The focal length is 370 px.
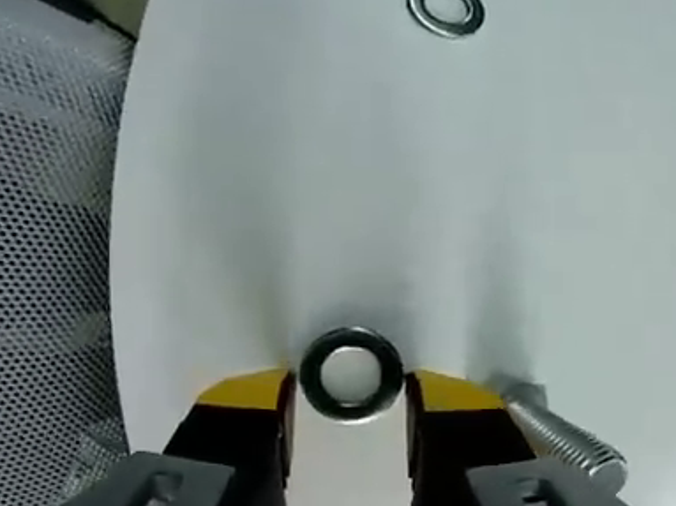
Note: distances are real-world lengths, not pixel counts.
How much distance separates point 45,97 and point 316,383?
160 mm

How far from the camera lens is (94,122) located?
0.14m

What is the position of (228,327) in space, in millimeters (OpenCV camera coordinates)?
(-39, 27, 128)

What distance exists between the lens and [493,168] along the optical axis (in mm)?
130

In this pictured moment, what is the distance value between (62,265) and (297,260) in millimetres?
107

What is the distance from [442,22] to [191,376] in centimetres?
17.6

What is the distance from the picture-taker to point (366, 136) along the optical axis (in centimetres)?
13.1

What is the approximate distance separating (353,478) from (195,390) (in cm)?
6.8

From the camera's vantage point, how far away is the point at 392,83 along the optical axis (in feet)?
0.43

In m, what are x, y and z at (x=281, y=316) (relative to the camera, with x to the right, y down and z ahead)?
(-0.019, 0.022, 0.128)

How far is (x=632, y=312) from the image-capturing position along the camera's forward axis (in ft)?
0.41

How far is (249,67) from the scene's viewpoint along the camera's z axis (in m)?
0.13

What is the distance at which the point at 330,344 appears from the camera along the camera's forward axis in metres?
0.13

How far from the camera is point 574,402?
124mm

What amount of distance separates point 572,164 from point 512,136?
0.03m

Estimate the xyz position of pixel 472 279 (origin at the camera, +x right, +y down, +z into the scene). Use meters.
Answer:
(0.048, 0.010, 0.128)

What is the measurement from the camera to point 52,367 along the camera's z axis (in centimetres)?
12.2

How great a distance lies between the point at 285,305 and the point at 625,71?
0.20m
